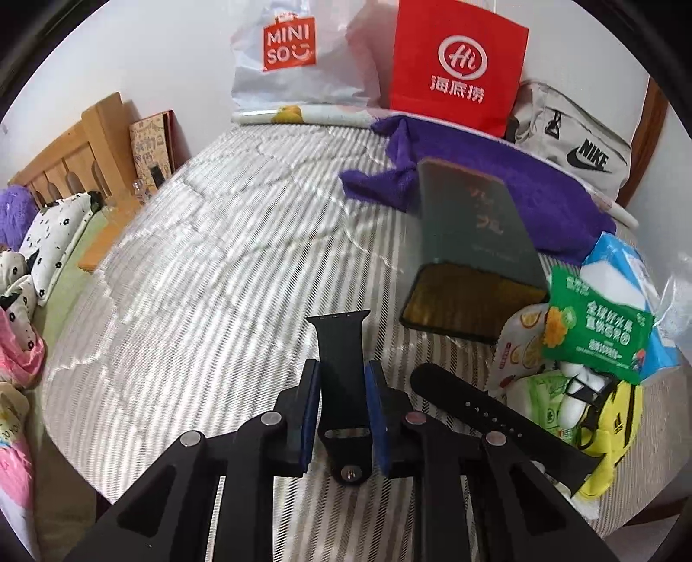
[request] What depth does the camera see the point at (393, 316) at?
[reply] 17.0cm.
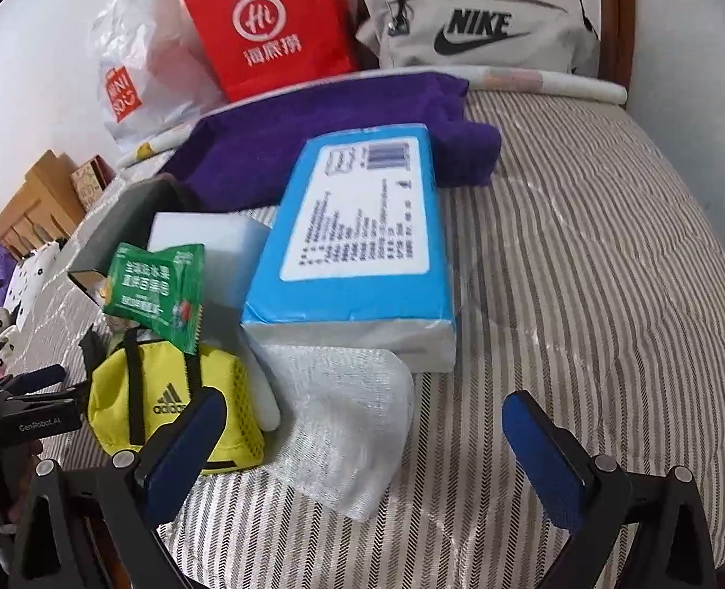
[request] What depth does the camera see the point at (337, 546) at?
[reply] 12.2cm.
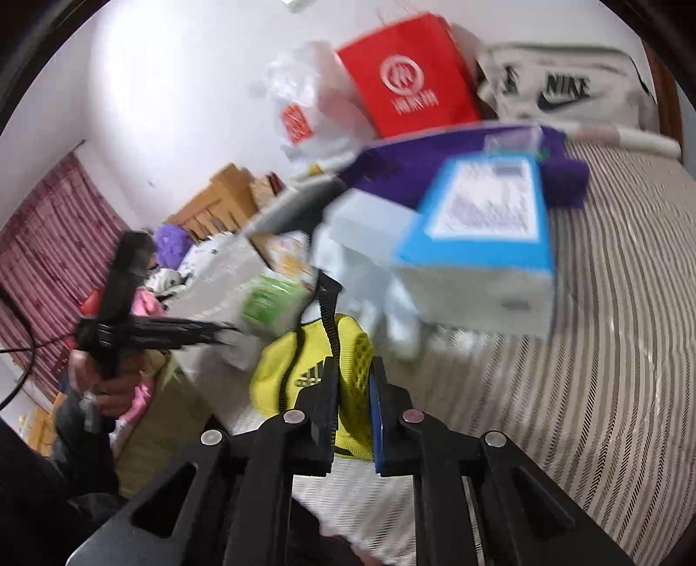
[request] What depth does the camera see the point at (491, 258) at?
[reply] 11.5cm.
